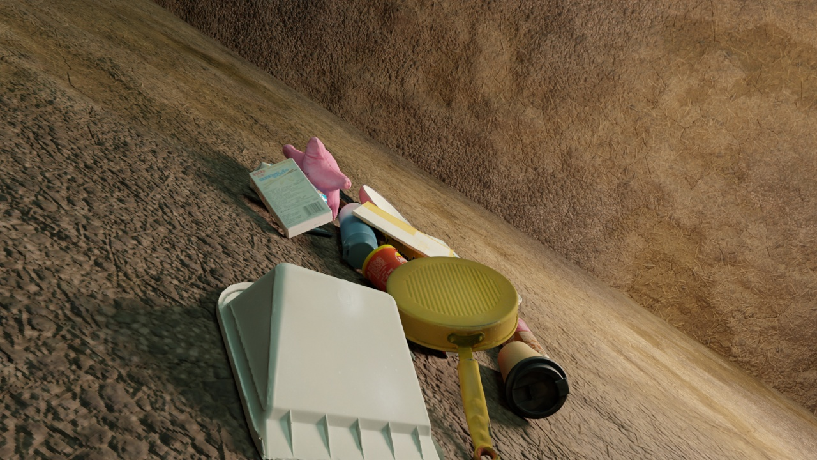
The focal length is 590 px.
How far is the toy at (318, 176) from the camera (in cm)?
117.6
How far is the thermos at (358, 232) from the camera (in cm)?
109.5
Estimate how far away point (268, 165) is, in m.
1.08
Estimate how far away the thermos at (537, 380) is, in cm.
88.5
